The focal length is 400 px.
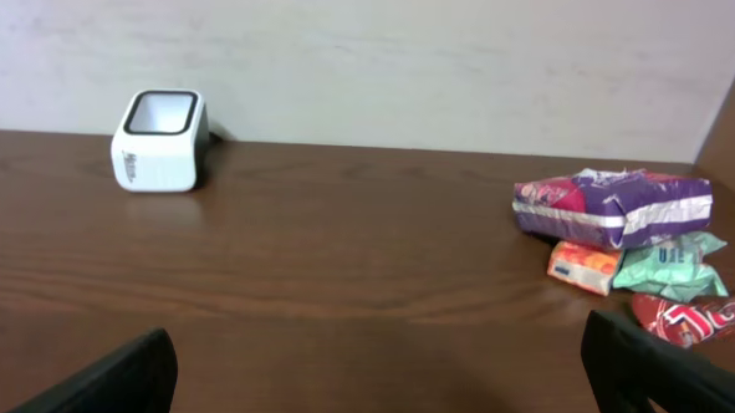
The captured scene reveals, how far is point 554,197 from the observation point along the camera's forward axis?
0.383m

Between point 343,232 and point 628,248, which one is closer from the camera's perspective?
point 628,248

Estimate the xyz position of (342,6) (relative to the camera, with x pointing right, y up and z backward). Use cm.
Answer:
(-3.2, 25.5, -51.4)

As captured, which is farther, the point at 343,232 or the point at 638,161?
the point at 638,161

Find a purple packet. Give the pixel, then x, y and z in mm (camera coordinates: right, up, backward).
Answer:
(612,207), at (204, -1, -334)

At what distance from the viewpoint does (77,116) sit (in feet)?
1.967

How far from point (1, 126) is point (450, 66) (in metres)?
0.673

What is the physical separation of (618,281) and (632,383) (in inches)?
12.91

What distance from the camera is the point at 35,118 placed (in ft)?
1.973

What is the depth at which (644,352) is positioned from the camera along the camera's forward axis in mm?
74

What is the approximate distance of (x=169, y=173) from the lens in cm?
45.6

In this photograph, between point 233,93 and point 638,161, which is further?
point 638,161

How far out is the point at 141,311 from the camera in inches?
12.52

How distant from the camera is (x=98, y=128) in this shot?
61.0cm

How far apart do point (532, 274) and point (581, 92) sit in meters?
0.345

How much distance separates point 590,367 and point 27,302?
0.394 metres

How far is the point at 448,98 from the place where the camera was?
0.580 m

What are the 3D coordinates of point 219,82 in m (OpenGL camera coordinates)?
(-0.209, 0.175, -0.570)
